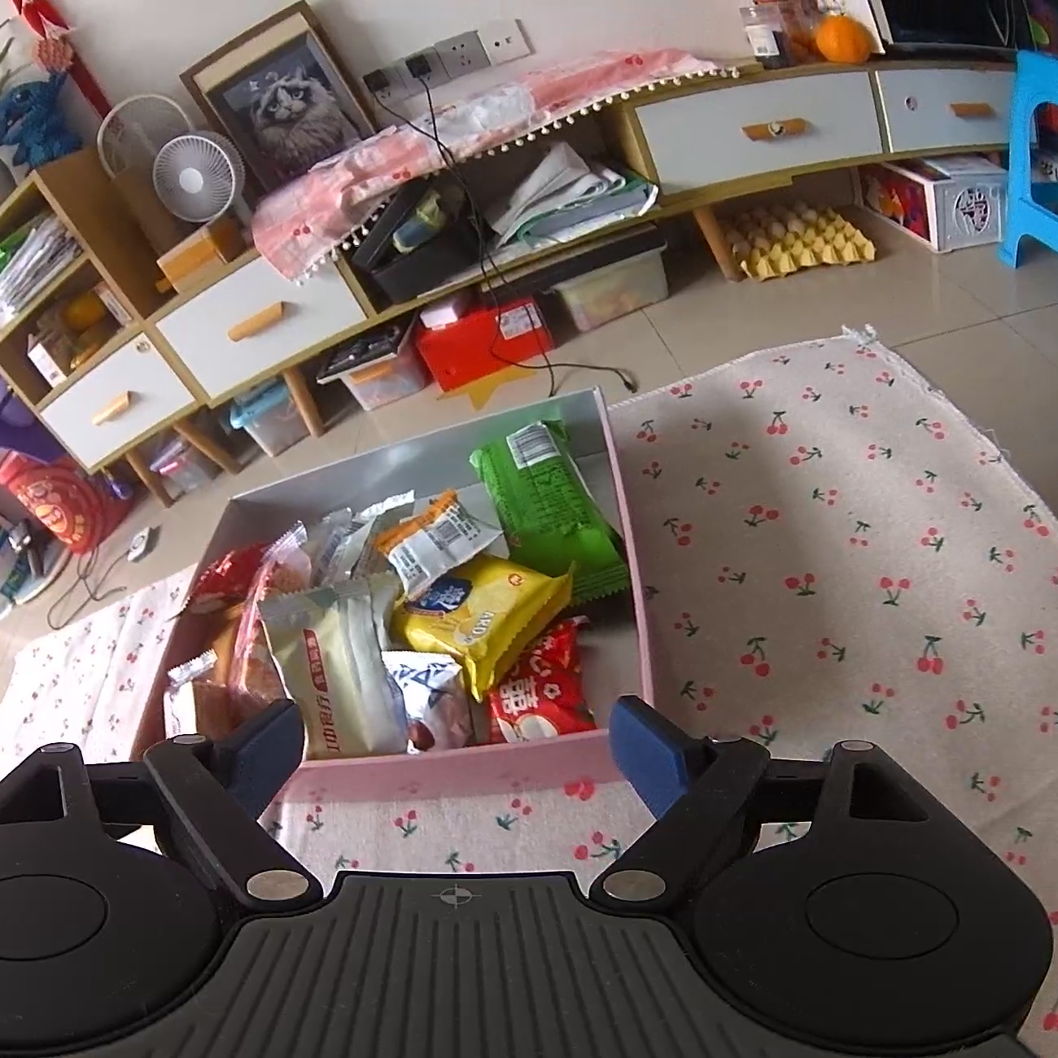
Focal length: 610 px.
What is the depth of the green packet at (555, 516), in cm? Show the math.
Physical size ≈ 4.2 cm
Edge pixels: (507, 538), (593, 500)
Size in the image = √((593 - 507)² + (538 - 500)²) = 94 px
Depth = focal length · physical size / size in the image = 610 · 4.2 / 94 = 27.3 cm
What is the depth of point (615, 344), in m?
0.985
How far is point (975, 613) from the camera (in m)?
0.180
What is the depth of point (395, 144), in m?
0.829
